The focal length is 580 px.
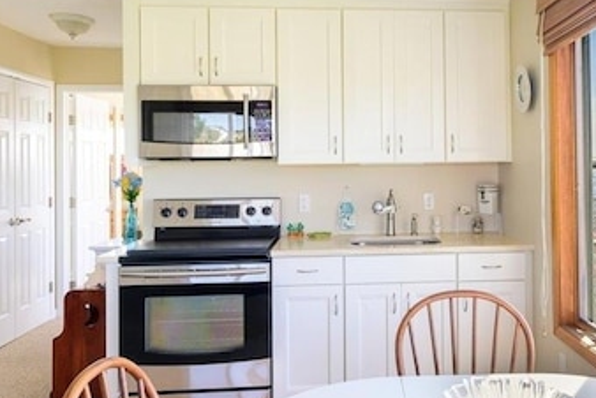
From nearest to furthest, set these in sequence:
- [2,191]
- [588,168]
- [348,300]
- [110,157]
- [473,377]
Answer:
[473,377] → [588,168] → [348,300] → [2,191] → [110,157]

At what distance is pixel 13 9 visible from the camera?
4.15m

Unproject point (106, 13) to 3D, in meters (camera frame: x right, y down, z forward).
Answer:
(-1.27, -1.27, 4.08)

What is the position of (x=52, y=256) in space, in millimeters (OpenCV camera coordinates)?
(-2090, 475, 5502)

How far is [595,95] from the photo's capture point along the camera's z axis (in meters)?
2.40

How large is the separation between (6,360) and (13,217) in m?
1.05

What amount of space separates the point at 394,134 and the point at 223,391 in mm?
1649

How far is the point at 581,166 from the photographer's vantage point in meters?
2.55

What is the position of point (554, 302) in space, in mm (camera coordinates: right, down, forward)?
(1270, 514, 2735)

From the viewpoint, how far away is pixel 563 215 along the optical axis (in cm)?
263

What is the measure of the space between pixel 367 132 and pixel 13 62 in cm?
303

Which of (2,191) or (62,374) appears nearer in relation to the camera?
(62,374)

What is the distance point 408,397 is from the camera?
156 centimetres

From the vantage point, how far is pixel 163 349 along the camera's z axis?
310 cm

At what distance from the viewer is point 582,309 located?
263cm

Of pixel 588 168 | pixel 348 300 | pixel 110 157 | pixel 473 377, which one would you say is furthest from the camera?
pixel 110 157

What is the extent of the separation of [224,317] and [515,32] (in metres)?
2.26

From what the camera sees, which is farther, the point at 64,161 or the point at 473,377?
the point at 64,161

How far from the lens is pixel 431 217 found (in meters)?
3.62

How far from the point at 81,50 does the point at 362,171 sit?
3078 millimetres

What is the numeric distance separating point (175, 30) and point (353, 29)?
101cm

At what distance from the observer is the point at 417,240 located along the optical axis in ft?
11.0

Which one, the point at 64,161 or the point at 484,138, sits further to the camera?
the point at 64,161
